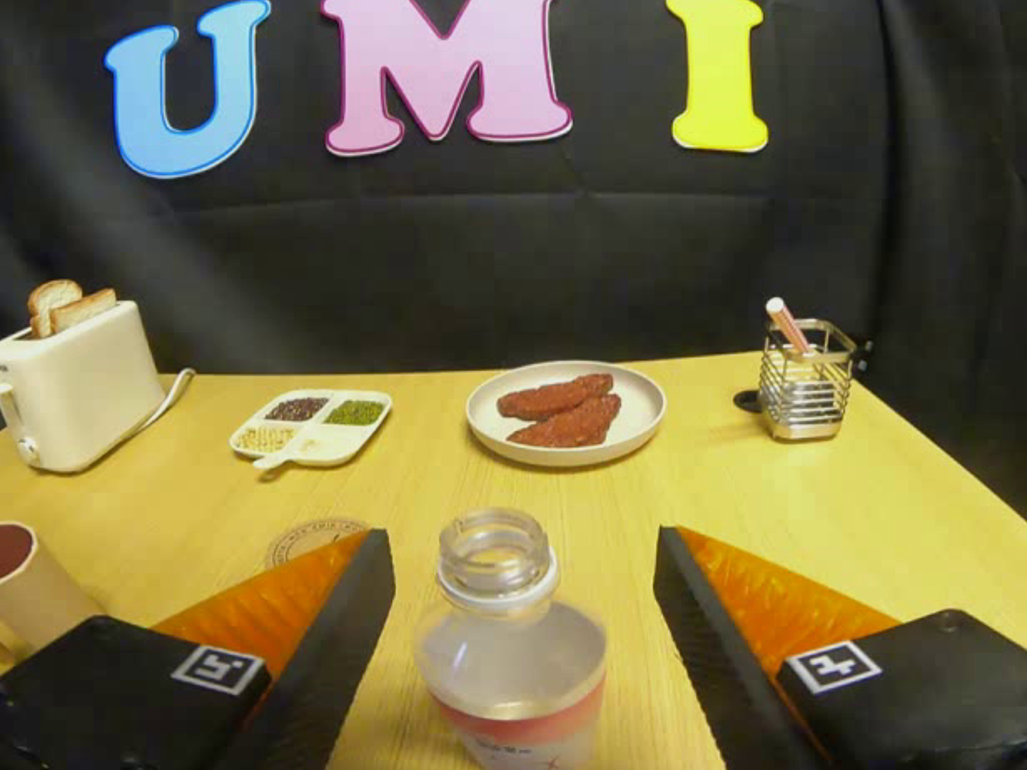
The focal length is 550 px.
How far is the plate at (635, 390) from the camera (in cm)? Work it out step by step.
True size ≈ 20.0 cm
Edge pixels: (466, 414), (663, 414)
Size in the image = 663 − 466 = 197 px
Distance = focal length × true size / size in the image = 550 × 20.0 / 197 = 55.8 cm
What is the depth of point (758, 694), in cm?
6.5
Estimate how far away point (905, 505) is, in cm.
33.4
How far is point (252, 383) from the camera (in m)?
0.70
